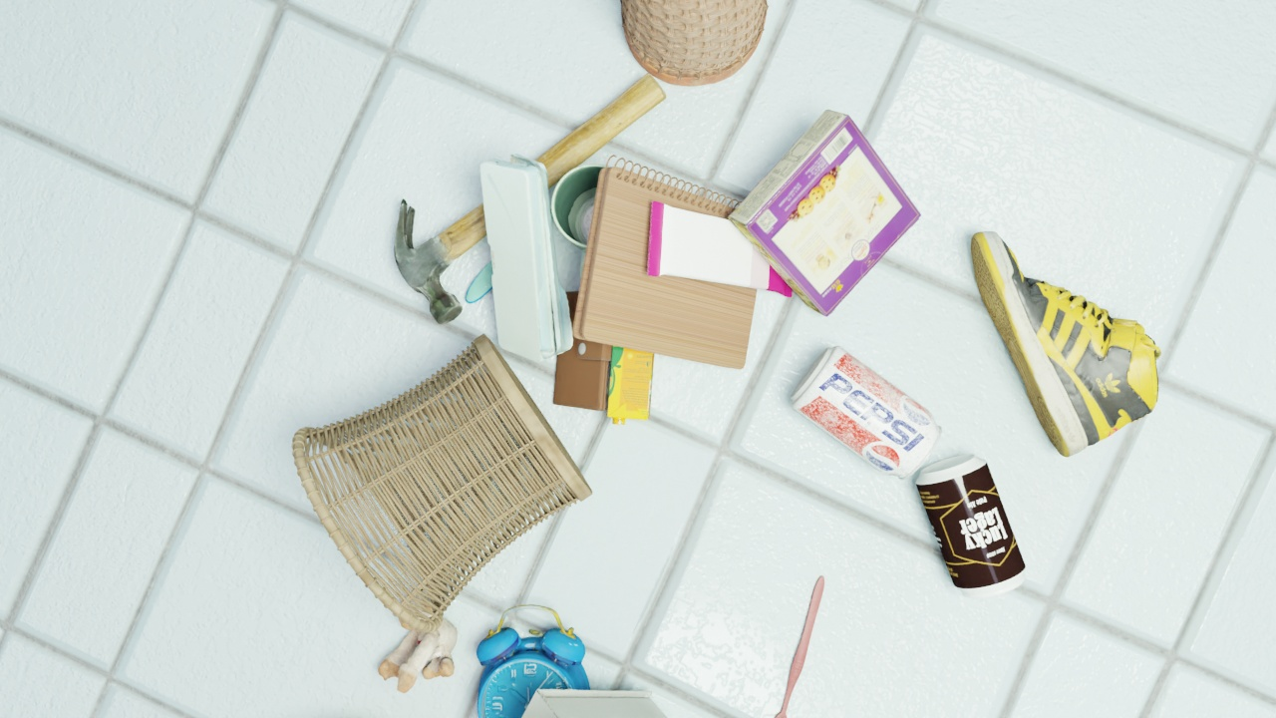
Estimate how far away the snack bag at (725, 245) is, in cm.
89.7
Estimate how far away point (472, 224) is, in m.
0.934
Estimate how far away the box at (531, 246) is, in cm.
89.3
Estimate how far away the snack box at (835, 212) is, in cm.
90.2
